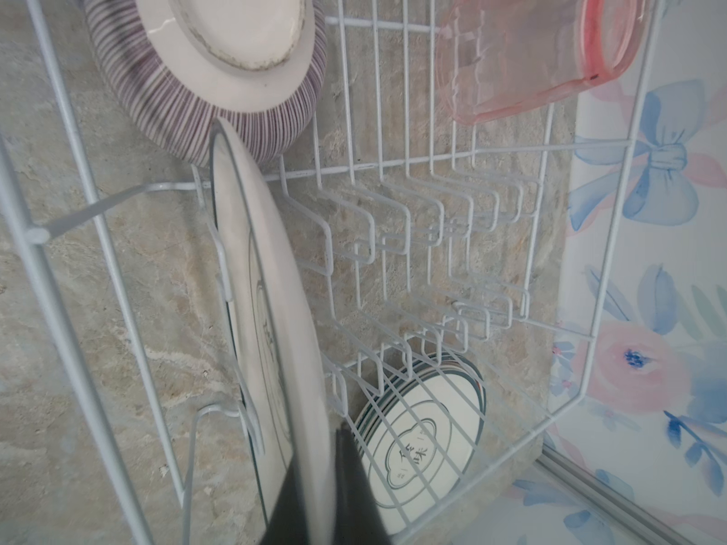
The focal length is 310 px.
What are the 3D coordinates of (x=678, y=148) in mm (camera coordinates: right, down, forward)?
(335, -125, 379)

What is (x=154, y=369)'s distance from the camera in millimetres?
189

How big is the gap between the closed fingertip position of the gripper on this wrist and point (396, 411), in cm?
22.5

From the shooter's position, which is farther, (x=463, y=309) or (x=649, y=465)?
(x=649, y=465)

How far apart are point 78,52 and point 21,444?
21.0cm

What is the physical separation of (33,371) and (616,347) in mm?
647

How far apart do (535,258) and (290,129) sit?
1.264ft

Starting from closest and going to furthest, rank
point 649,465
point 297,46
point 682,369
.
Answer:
point 297,46
point 682,369
point 649,465

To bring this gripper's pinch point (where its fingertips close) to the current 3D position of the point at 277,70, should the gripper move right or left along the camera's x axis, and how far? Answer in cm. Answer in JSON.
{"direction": "left", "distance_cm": 2.3}

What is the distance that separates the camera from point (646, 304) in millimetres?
448

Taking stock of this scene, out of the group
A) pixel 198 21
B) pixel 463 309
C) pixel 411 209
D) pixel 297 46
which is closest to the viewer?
pixel 198 21

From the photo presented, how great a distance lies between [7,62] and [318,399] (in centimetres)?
20.4

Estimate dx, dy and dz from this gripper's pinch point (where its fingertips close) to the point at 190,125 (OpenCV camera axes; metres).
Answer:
(-0.057, -0.107, 0.024)

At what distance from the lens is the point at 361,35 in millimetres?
221

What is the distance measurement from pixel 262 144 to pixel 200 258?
0.10 m

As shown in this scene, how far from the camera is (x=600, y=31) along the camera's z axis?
183 millimetres

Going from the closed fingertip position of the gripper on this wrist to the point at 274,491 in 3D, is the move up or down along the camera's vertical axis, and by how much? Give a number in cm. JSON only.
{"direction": "down", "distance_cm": 5.9}

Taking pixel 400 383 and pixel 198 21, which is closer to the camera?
pixel 198 21

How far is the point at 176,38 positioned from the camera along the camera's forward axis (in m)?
0.10

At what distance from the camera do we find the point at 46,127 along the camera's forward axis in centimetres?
13.5

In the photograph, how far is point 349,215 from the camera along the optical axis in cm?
25.0

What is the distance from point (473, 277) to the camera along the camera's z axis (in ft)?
1.19

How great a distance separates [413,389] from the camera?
30.8cm

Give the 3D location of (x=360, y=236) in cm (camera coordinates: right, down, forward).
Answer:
(-0.5, -2.8, 26.1)

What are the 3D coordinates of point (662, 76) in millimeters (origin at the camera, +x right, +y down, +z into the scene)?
(311, -194, 370)

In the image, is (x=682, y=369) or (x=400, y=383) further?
(x=682, y=369)

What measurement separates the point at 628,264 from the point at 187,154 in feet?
1.74
